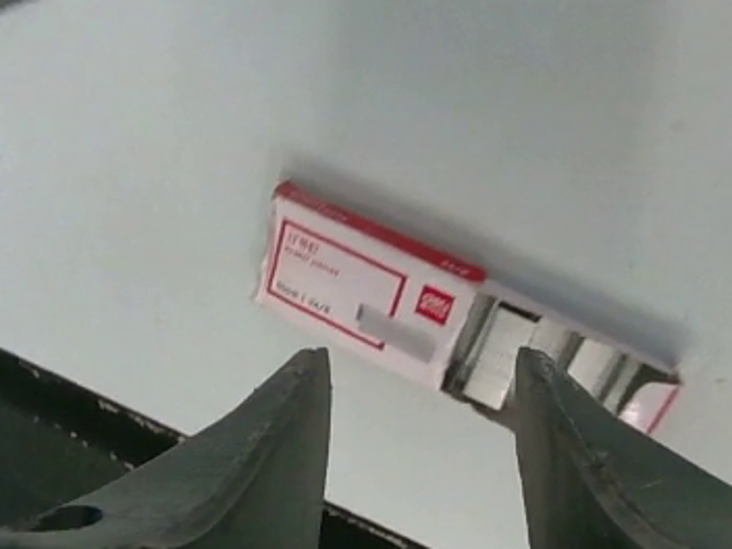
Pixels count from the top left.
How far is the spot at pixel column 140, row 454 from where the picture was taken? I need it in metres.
about 0.326 metres
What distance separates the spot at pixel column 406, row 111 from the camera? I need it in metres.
about 0.228 metres
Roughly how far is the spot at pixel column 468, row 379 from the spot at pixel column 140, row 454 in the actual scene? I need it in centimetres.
about 15.3 centimetres
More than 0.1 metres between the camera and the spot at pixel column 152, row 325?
yes
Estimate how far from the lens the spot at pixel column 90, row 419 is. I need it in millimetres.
about 334 millimetres
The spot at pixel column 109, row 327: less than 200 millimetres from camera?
no
